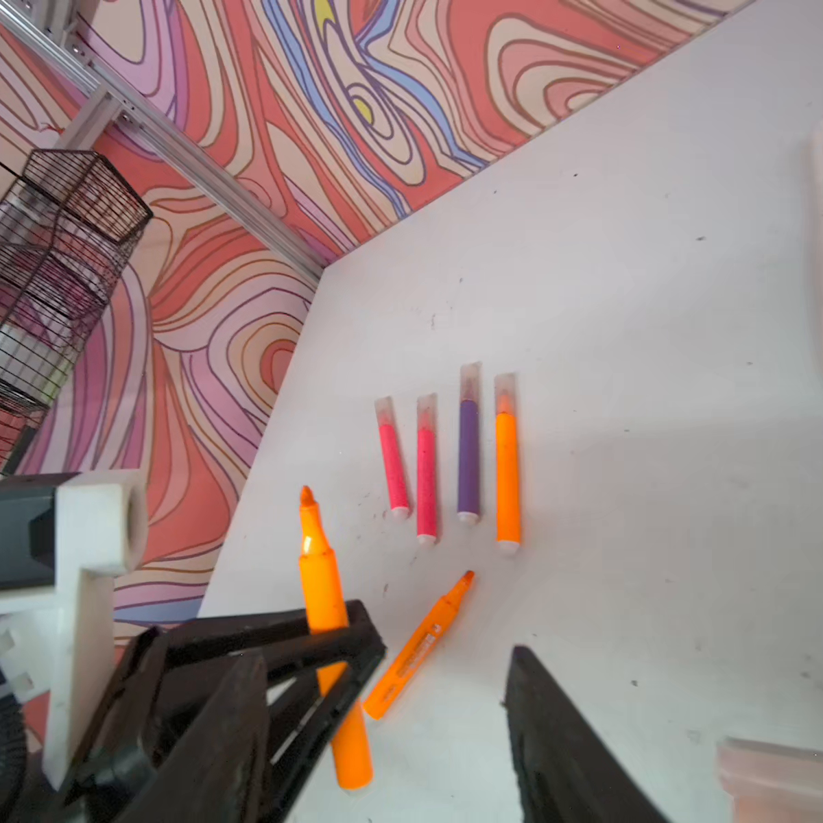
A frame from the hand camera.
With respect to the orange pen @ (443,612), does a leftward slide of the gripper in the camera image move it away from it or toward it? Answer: away from it
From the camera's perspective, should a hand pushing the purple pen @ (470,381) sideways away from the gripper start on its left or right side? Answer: left
